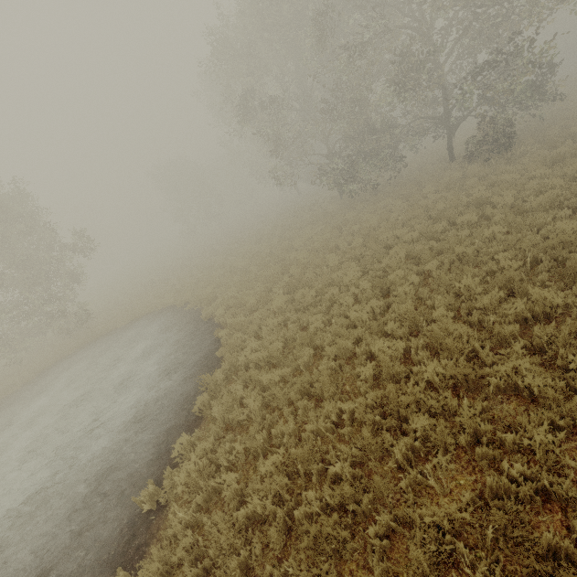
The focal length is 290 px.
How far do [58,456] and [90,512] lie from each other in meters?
3.88

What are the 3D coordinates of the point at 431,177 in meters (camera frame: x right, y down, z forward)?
(9.23, -7.17, 18.98)

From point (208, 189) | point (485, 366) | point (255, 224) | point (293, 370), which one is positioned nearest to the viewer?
point (485, 366)

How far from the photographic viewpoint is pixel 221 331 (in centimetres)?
1093

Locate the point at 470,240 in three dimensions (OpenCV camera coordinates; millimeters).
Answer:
(5905, -1546, 9519)

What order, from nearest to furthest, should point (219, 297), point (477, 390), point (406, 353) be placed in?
point (477, 390) → point (406, 353) → point (219, 297)

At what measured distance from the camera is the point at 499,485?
3731 millimetres

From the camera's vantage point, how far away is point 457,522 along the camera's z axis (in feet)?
11.5

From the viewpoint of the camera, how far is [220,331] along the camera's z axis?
1163cm

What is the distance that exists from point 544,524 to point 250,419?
5.31m

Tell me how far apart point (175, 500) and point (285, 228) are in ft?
69.6

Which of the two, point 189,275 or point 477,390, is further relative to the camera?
point 189,275

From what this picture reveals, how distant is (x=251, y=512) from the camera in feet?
15.8

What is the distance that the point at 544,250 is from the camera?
755 centimetres

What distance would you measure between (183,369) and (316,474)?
7.21 metres

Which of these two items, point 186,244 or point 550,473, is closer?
point 550,473

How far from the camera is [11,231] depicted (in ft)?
57.0

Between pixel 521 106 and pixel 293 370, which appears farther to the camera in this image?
pixel 521 106

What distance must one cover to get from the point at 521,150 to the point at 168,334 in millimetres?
21118

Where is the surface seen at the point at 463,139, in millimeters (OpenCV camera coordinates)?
(16122, -13779, 27063)

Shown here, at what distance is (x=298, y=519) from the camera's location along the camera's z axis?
14.5 feet

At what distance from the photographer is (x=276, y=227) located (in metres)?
26.7

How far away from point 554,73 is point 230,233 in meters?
31.3
